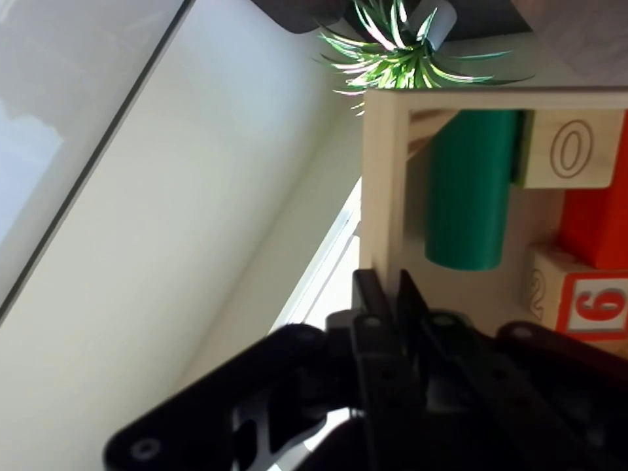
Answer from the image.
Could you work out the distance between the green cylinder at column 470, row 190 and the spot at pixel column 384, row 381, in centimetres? Estimated: 10.6 cm.
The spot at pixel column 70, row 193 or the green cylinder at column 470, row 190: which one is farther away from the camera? I think the spot at pixel column 70, row 193.
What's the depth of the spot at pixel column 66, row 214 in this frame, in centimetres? About 170.2 cm.
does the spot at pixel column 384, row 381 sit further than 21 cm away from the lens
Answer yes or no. No
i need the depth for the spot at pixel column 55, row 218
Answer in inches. 67.4 in, roughly.
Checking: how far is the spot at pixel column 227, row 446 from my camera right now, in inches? Estimated at 3.4 in.
